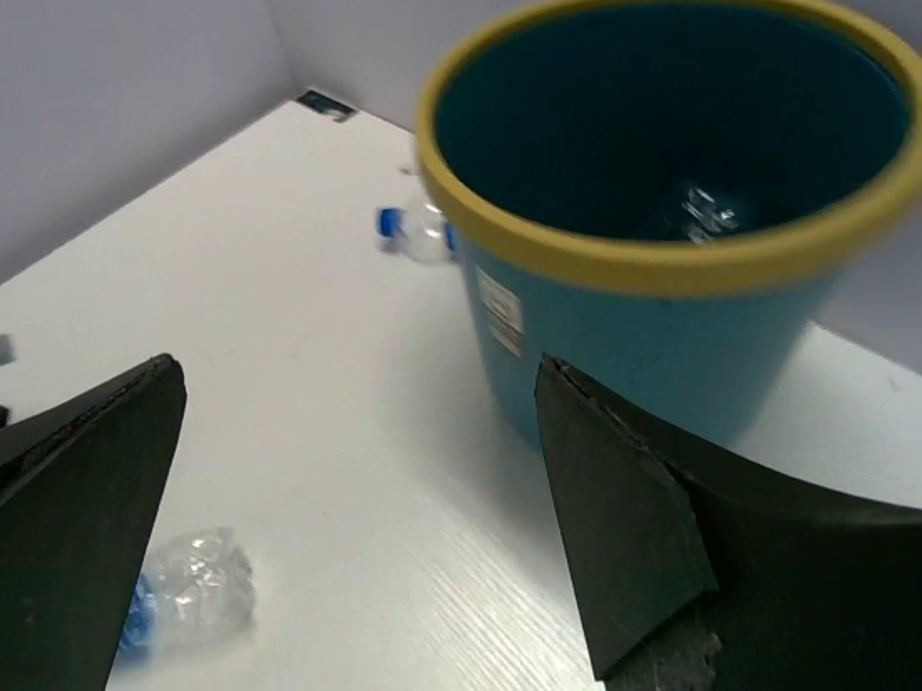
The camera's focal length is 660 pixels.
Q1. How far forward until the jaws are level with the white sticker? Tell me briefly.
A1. That'd be 14.1 centimeters.

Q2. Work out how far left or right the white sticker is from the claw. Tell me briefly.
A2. It comes to 6.9 centimeters right.

